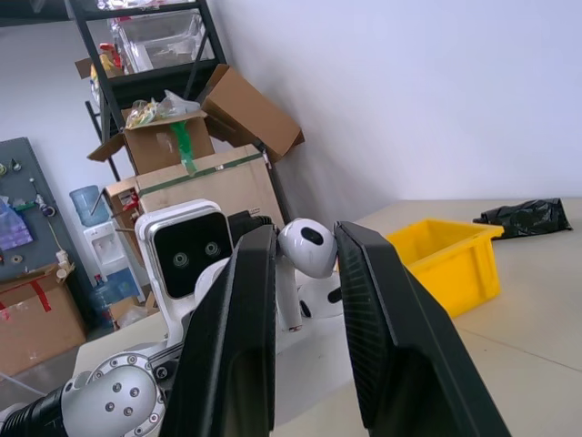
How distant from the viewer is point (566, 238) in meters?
0.49

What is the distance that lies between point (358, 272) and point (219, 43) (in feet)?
4.70

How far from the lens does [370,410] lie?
6.8 cm

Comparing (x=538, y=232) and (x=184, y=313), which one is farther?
(x=538, y=232)

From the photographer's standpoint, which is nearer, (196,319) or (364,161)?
(196,319)

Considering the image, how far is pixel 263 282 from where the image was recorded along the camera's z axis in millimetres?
68

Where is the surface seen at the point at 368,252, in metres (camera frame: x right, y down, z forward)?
(0.017, 0.007, 0.075)

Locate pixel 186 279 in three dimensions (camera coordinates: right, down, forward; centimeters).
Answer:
(-5.8, 3.5, 20.8)

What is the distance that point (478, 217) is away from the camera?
676 mm

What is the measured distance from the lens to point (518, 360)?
0.30 metres

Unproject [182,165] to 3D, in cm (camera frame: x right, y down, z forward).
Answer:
(-28.8, -14.8, 99.5)

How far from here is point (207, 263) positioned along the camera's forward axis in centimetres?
21.2

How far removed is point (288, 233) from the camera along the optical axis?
0.324 feet

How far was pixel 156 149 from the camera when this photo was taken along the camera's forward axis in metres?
0.98

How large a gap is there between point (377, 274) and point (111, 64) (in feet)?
5.14

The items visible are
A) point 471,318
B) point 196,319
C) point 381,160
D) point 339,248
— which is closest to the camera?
point 196,319

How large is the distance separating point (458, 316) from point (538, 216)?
249mm

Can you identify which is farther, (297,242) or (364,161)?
(364,161)

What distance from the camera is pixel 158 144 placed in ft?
3.24

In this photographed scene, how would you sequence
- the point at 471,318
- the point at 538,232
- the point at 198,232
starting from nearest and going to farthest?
the point at 198,232 → the point at 471,318 → the point at 538,232

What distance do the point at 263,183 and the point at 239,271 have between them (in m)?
1.05

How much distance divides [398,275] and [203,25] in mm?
1513

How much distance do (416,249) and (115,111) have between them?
3.268 ft
